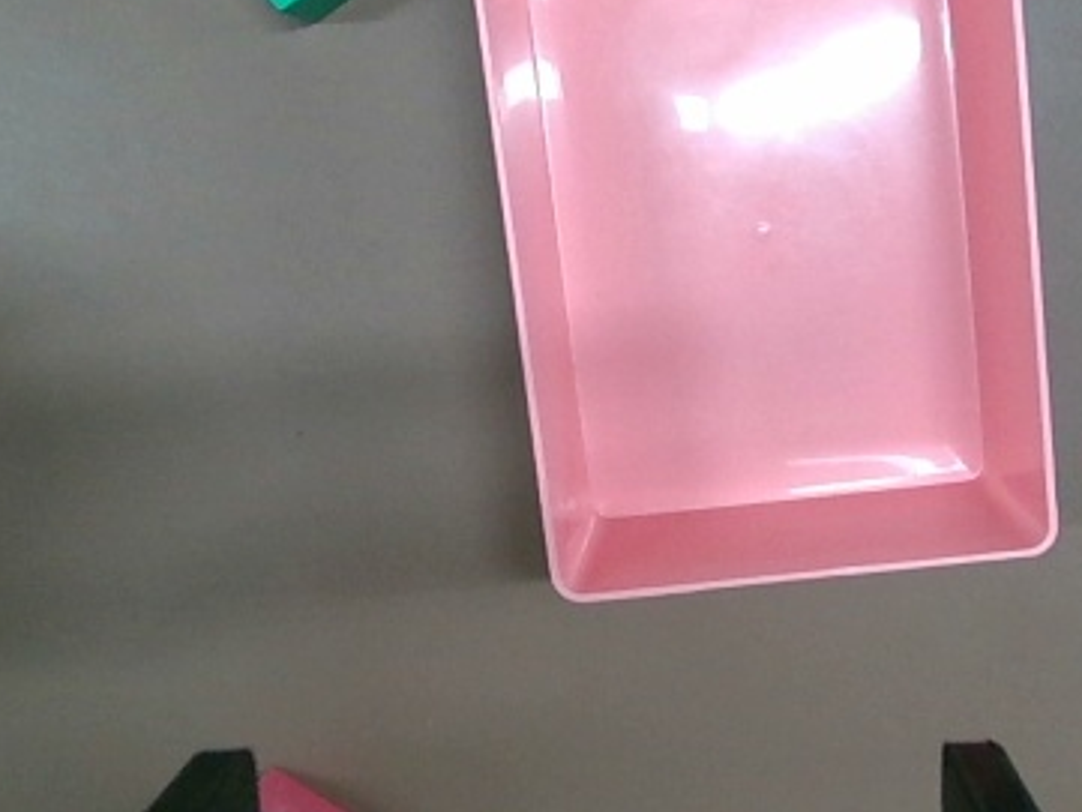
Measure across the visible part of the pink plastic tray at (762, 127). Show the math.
Actual size ~ 24.5 cm
Opposite edges: (510, 255), (1032, 200)
Size in pixels = sqrt((1032 - 510)**2 + (255 - 200)**2) = 525 px
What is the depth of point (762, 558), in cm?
57.3
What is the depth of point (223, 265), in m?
0.633
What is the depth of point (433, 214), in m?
0.626
